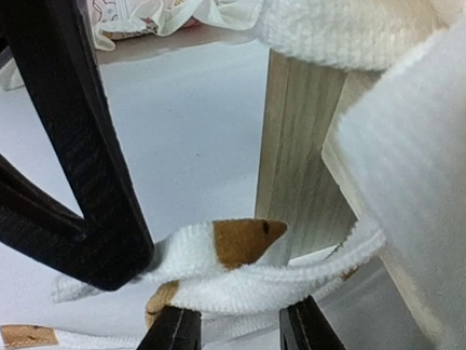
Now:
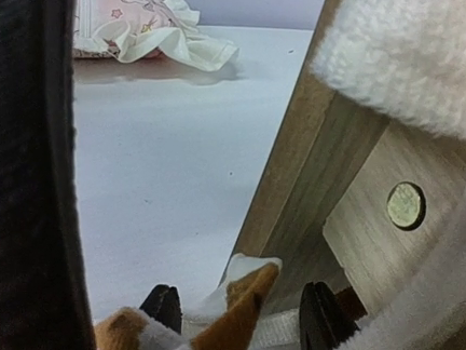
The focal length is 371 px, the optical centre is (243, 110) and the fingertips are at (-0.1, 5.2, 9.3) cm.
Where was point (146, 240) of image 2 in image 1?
[201, 188]
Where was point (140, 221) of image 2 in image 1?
[195, 173]
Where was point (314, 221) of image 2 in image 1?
[312, 148]
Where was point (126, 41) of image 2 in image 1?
[162, 16]
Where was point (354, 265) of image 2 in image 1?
[345, 181]
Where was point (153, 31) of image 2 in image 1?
[185, 3]
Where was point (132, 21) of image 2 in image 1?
out of view
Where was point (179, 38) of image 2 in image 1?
[210, 5]
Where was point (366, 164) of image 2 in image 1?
[342, 95]
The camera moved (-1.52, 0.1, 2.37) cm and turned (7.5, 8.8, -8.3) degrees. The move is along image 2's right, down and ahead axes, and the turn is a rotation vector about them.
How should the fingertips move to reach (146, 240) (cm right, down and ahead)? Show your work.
In image 1: (201, 188)
Lens distortion: too large to triangulate
Depth ≈ 16.5 cm
Right of the camera ≈ -4.6 cm
Down from the camera ≈ 6.1 cm
Offset = (right, down, depth) − fingertips = (-4.6, 6.1, 16.5) − (-0.1, 5.2, 9.3) = (-4.5, 0.9, 7.2) cm
Is that point where the fingertips would close? no
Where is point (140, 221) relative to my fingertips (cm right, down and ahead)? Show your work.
In image 1: (195, 173)
Lens distortion: too large to triangulate
Depth ≈ 17.5 cm
Right of the camera ≈ -5.1 cm
Down from the camera ≈ 5.5 cm
Offset = (right, down, depth) − fingertips = (-5.1, 5.5, 17.5) − (-0.1, 5.2, 9.3) = (-5.0, 0.3, 8.2) cm
Is that point where the fingertips would close? no
